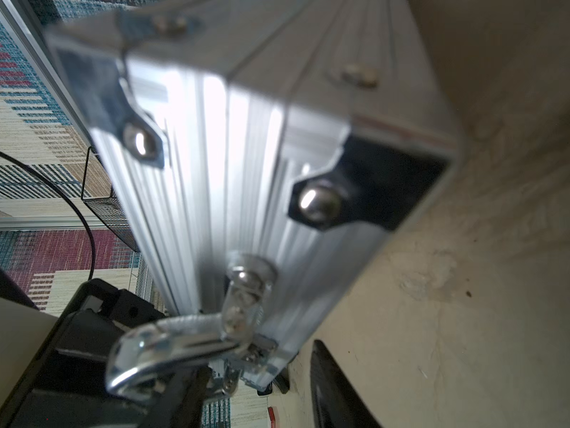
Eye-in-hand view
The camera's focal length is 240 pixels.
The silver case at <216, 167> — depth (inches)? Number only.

1.9

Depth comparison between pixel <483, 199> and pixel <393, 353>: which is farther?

pixel <393, 353>

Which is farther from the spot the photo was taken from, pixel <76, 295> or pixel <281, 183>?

pixel <76, 295>

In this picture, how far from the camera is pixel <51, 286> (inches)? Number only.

26.9

